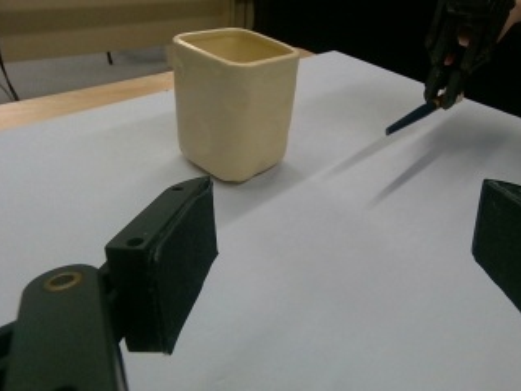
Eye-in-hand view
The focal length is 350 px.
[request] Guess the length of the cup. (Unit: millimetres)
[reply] about 142 millimetres
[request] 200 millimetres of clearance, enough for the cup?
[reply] yes
